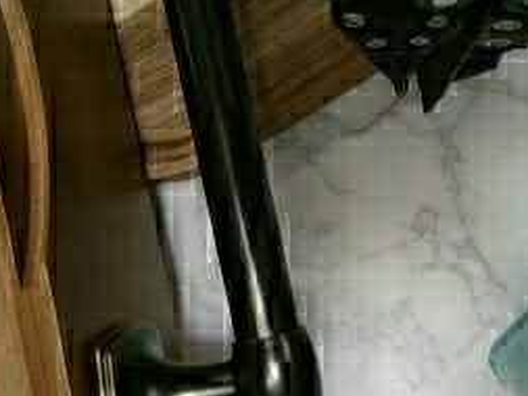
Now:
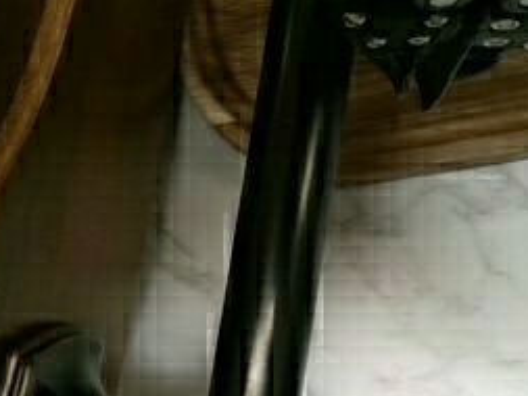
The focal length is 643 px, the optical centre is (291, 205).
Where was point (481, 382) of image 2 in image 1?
[357, 277]
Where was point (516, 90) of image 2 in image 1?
[299, 53]
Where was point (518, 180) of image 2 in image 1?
[334, 116]
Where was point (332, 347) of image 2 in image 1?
hidden
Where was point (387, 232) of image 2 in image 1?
hidden
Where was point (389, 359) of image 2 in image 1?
hidden
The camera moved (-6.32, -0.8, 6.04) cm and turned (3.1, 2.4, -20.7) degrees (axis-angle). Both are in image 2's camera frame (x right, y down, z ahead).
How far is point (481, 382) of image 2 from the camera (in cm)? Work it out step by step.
In image 1: (357, 277)
Lens distortion: small
Without the rotation = (357, 277) rotated by (-3.1, -2.4, 20.7) degrees = (295, 326)
Shift in x = 295 - 481 = -186 px
Pixels from centre = 295 - 291 = 4 px
Depth = (focal length × move right - pixels from centre × move ahead) / shift = (643 × (-6.32) - 4 × 6.04) / (-186) = (-4063.76 - 24.16) / (-186) = -4087.92 / (-186) = 22.0 cm
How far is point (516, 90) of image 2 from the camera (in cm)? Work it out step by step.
In image 1: (299, 53)
Lens distortion: small
Without the rotation = (299, 53) rotated by (-3.1, -2.4, 20.7) degrees = (319, 96)
Shift in x = 319 - 516 = -197 px
Pixels from centre = 319 - 291 = 28 px
Depth = (focal length × move right - pixels from centre × move ahead) / shift = (643 × (-6.32) - 28 × 6.04) / (-197) = (-4063.76 - 169.12) / (-197) = -4232.88 / (-197) = 21.5 cm
